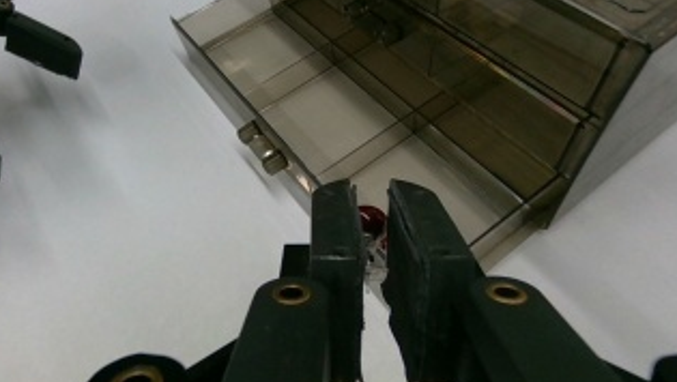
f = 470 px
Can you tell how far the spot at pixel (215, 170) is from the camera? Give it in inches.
10.0 inches.
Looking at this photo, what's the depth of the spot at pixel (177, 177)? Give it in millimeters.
253 millimeters.
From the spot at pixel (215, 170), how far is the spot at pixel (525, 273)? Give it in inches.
6.4 inches.
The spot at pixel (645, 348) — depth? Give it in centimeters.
18.3 centimeters.
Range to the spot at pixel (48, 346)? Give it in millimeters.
205 millimeters.
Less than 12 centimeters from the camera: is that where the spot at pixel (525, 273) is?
No.
